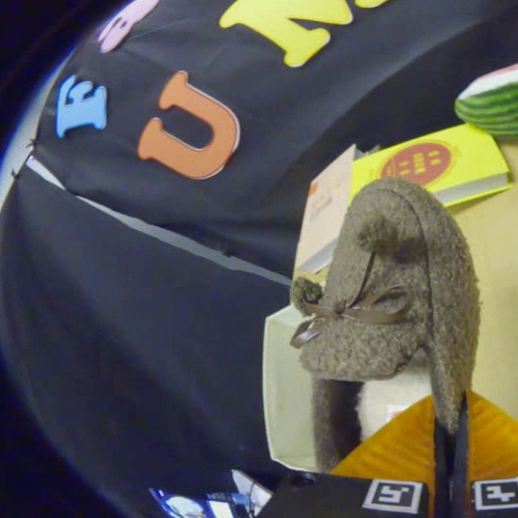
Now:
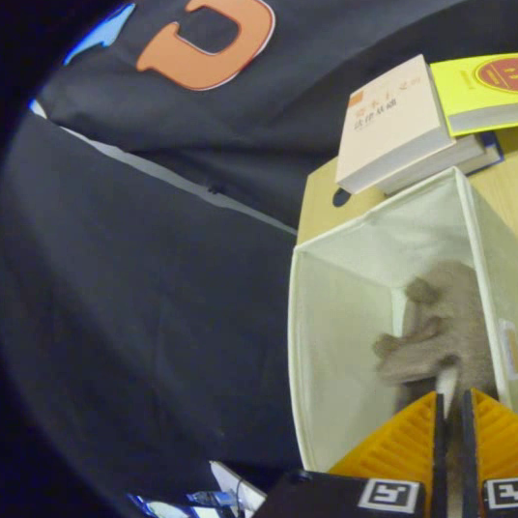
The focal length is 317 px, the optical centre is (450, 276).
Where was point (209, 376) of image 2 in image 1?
[233, 400]
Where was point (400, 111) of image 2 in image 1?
[334, 208]
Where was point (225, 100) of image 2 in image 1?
[219, 186]
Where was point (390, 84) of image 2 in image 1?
[330, 180]
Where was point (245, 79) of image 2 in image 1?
[230, 171]
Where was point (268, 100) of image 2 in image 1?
[253, 188]
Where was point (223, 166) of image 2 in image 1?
[231, 236]
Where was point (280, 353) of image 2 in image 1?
hidden
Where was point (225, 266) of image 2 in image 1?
[243, 314]
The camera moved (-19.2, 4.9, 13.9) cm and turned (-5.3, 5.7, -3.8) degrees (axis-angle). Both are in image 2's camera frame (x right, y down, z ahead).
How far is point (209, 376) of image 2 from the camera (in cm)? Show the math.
Same point in image 1: (233, 400)
Lens distortion: too large to triangulate
Depth: about 61.3 cm
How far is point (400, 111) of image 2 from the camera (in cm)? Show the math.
Same point in image 1: (334, 208)
Lens distortion: too large to triangulate
Depth: about 36.0 cm
